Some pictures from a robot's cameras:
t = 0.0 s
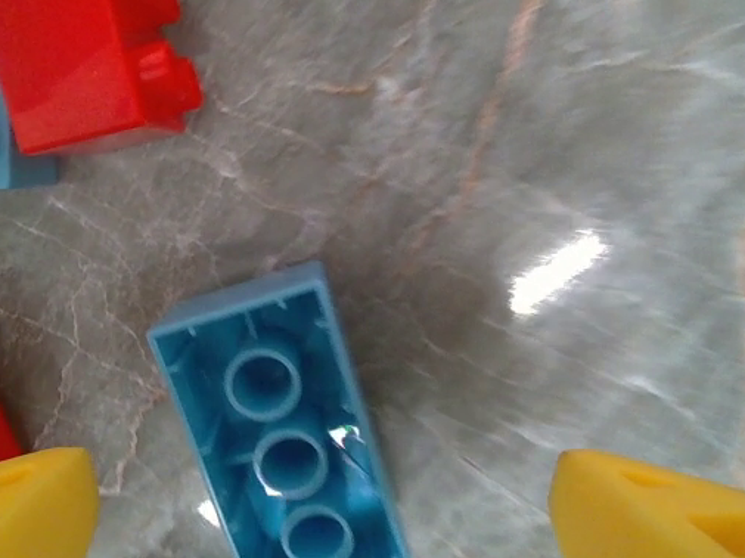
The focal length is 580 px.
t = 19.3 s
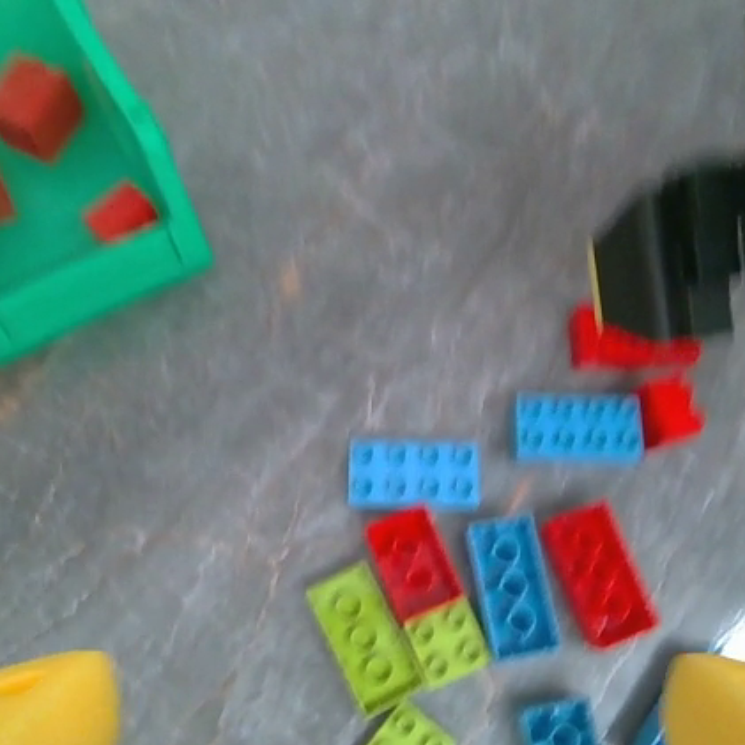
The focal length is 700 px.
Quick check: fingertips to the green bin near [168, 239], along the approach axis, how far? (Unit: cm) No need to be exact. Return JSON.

{"result_cm": 28}

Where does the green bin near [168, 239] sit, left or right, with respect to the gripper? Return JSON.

{"result": "left"}

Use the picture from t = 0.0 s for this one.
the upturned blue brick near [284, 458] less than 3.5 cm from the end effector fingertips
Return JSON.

{"result": true}

